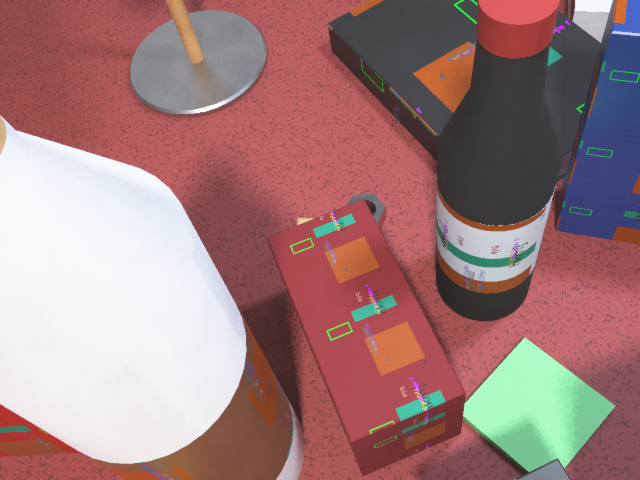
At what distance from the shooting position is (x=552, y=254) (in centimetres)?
46.5

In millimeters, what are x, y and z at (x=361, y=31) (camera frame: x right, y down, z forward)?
(32, -163, 553)

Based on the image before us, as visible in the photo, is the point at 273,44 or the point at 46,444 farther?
the point at 273,44

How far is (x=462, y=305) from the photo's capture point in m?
0.44

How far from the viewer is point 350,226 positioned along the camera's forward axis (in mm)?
409

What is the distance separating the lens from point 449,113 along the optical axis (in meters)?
0.50

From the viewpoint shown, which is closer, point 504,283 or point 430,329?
point 430,329

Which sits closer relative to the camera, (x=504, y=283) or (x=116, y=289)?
(x=116, y=289)

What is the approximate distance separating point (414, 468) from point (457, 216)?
6.01 inches

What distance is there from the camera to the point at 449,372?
357 millimetres

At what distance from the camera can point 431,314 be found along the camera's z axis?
1.493 feet

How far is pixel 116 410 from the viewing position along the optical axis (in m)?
0.23

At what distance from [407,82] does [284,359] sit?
221 millimetres

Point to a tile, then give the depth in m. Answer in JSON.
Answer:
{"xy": [535, 409], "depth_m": 0.409}

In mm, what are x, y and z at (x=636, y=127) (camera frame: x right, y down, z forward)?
(167, -59, 371)

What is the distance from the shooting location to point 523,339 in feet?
1.41

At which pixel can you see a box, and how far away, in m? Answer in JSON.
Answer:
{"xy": [369, 337], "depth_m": 0.372}

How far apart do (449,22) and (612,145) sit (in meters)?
0.20

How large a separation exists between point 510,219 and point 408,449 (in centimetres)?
14.5
